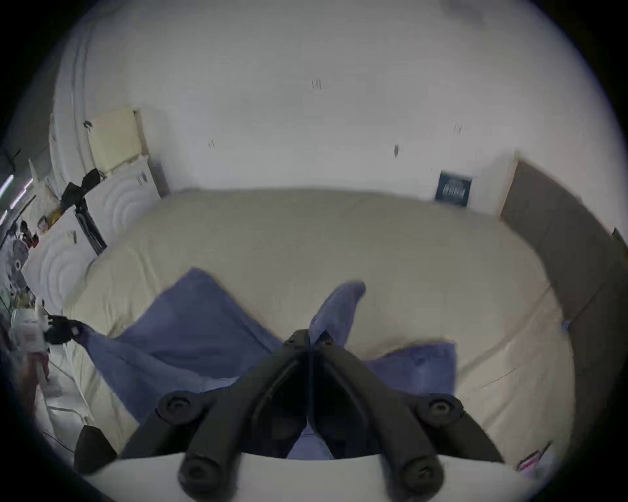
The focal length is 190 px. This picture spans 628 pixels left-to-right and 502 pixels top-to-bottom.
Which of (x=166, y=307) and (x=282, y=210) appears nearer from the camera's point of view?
(x=166, y=307)

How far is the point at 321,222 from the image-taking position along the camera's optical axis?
598mm

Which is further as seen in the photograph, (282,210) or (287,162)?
(287,162)

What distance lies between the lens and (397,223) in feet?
1.882

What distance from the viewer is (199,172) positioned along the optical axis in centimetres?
99.9

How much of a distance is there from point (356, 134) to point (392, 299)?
683 millimetres

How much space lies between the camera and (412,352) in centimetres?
26.1

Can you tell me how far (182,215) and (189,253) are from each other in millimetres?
366

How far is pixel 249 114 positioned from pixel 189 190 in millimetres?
671

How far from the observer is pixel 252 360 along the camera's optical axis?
0.883ft

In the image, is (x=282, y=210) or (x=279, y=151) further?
(x=279, y=151)

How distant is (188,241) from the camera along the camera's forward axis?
558 mm

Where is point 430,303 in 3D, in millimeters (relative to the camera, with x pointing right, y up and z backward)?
(245, -110, -334)

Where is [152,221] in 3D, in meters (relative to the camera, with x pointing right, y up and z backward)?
(-0.843, 0.155, -0.723)

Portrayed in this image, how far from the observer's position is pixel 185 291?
38.5cm

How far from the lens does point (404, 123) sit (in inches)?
23.05

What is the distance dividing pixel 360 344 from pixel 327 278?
16.5 cm

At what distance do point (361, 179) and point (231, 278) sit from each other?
698 mm

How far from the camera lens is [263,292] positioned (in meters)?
0.389

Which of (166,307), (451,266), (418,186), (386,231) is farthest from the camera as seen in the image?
(418,186)

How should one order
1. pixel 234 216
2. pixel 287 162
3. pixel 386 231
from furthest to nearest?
1. pixel 287 162
2. pixel 234 216
3. pixel 386 231

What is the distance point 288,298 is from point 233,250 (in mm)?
240

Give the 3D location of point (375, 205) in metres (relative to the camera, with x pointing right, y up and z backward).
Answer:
(0.236, 0.180, -0.683)
